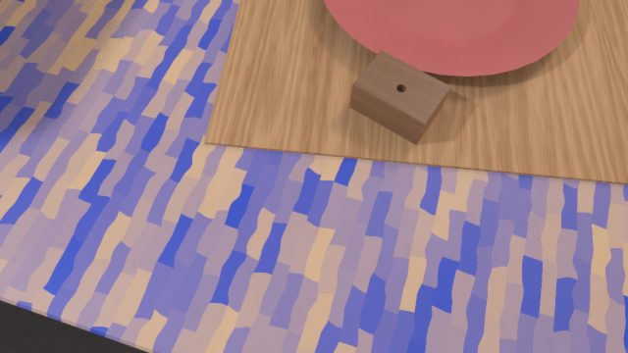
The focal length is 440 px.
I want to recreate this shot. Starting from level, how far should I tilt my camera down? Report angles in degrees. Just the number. 64
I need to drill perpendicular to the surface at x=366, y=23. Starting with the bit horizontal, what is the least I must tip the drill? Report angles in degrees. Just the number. 75
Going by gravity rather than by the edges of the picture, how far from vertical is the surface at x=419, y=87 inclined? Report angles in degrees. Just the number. 90
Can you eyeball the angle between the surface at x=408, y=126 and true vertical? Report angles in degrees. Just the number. 0
